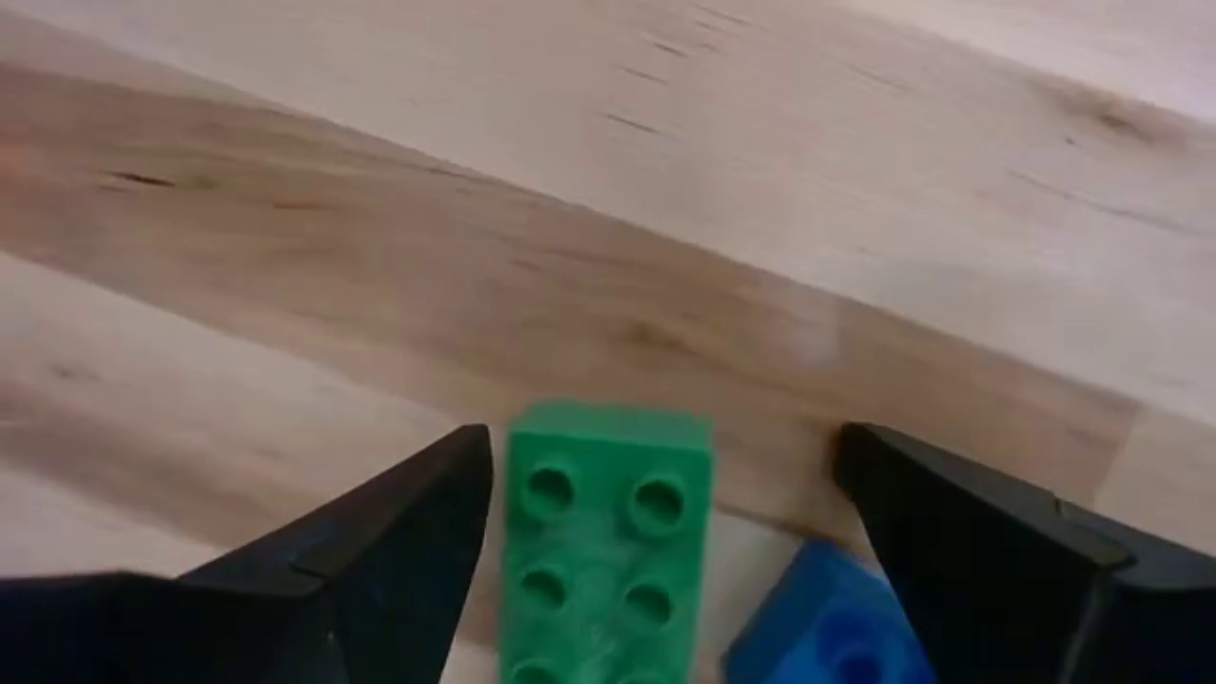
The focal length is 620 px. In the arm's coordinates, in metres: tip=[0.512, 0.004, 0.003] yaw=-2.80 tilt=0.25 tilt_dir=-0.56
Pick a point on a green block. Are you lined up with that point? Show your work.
Green block: at (607, 544)
Spot straight below the gripper: (679, 446)
Gap right in the image: about -0.010 m
Gap up in the image: about -0.011 m
Image right, in the arm's axes = (cos(yaw), sin(yaw)) = (cos(-2.80), sin(-2.80)) = (-0.942, -0.335)
Image up, in the arm's axes = (-sin(yaw), cos(yaw)) = (0.335, -0.942)
Move = gap right * image right + gap up * image up = -0.010 * (-0.942, -0.335) + (-0.011) * (0.335, -0.942) = (0.006, 0.014) m
Target = tip + move = (0.512, 0.004) + (0.006, 0.014) = (0.518, 0.018) m
Length of the move = sqrt(0.006^2 + 0.014^2) = 0.015 m
Lined up (within 0.02 m)? 0.015 < 0.02, so yes
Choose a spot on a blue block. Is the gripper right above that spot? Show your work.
Blue block: at (829, 633)
Spot straight below the gripper: (679, 446)
Gap right in the image: about 0.026 m
Gap up in the image: about -0.028 m
Image right, in the arm's axes = (cos(yaw), sin(yaw)) = (cos(-2.80), sin(-2.80)) = (-0.942, -0.335)
Image up, in the arm's axes = (-sin(yaw), cos(yaw)) = (0.335, -0.942)
Move = gap right * image right + gap up * image up = 0.026 * (-0.942, -0.335) + (-0.028) * (0.335, -0.942) = (-0.034, 0.018) m
Target = tip + move = (0.512, 0.004) + (-0.034, 0.018) = (0.478, 0.022) m
Length of the move = sqrt((-0.034)^2 + 0.018^2) = 0.038 m
Lined up (within 0.02 m)? 0.038 >= 0.02, so no
